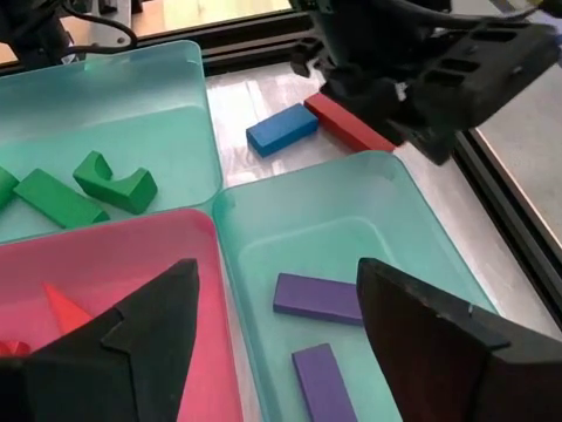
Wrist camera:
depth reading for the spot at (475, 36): 19.4 cm
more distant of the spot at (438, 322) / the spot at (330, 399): The spot at (330, 399)
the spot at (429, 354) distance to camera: 7.5 cm
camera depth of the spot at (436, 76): 19.1 cm
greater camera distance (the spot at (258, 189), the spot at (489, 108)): The spot at (258, 189)
